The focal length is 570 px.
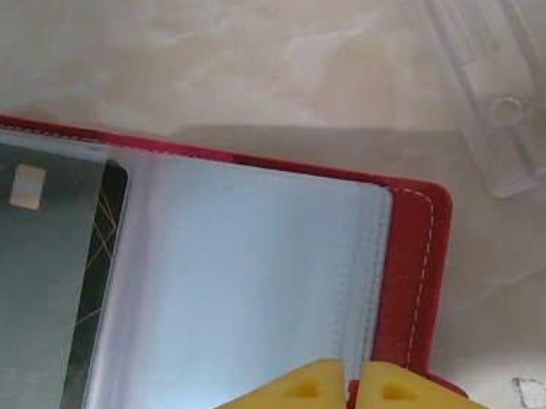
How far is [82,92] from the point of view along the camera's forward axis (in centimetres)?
17.0

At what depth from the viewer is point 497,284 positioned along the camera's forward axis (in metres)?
0.136

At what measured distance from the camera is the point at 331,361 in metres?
0.090

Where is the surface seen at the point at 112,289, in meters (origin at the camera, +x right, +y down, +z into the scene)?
(-0.040, 0.022, 0.154)

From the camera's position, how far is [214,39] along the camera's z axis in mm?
159

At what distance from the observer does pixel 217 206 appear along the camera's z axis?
0.475ft

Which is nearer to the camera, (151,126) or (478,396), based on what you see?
(478,396)

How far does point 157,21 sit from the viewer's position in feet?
0.538

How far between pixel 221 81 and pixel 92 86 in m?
0.039

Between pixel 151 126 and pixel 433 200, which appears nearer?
pixel 433 200

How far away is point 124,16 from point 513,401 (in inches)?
5.78

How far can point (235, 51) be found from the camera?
0.515ft

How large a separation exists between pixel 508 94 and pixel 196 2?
8.9cm

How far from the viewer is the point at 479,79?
0.138m

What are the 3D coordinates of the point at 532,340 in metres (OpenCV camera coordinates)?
(0.063, 0.033, 0.134)

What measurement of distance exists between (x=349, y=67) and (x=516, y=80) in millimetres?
43

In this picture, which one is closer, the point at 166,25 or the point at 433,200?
the point at 433,200

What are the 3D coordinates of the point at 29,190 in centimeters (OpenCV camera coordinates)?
(-6.4, -0.4, 16.1)

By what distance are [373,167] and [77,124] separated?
0.283ft

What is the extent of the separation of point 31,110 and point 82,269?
0.172ft

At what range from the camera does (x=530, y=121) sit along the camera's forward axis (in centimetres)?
13.4
